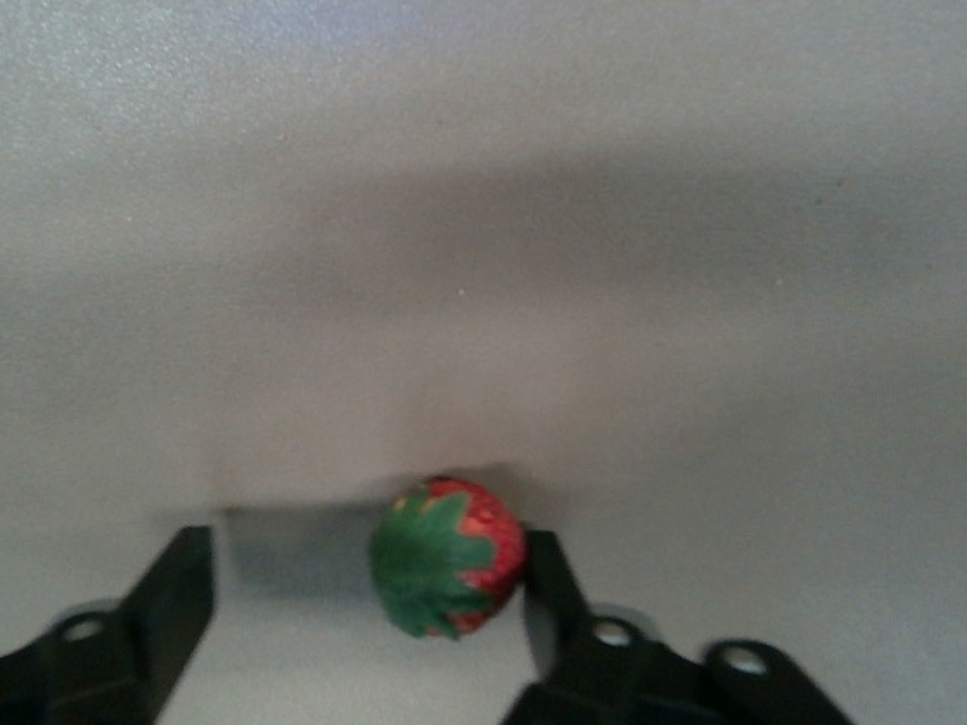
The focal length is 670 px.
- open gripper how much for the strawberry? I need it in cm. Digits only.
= 3.3
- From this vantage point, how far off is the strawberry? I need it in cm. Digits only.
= 13.2
